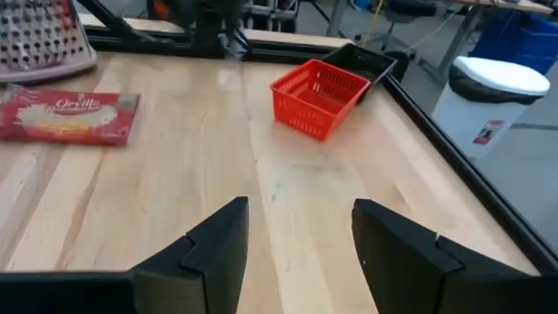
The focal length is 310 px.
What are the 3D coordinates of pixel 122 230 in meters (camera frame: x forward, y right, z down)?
(0.305, -0.157, 0.073)

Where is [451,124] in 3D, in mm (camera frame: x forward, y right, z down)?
(1685, 929, -173)

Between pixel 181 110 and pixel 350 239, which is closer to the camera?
pixel 350 239

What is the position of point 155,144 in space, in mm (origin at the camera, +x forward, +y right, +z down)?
(408, -165, -17)

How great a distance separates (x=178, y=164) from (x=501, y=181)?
2193mm

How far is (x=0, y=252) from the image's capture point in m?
0.267

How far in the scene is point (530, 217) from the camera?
68.92 inches

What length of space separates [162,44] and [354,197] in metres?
0.461

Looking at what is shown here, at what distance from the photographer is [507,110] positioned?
155.3 centimetres

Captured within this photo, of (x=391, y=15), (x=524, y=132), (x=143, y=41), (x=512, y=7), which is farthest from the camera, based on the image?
(x=391, y=15)

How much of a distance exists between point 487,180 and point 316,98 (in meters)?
0.293

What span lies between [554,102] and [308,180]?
374.2 cm

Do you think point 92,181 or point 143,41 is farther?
point 143,41

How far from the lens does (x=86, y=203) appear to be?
0.320 meters

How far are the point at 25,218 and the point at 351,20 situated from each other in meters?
3.653

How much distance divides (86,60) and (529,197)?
2.332 m

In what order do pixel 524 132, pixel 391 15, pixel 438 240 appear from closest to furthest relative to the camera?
pixel 438 240
pixel 524 132
pixel 391 15

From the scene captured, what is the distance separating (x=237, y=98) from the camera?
526 mm

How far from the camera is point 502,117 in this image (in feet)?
5.215

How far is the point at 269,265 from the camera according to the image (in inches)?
11.94

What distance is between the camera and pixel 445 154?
490 mm

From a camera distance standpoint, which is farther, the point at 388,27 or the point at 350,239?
the point at 388,27

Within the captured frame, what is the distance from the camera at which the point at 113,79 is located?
0.506 metres
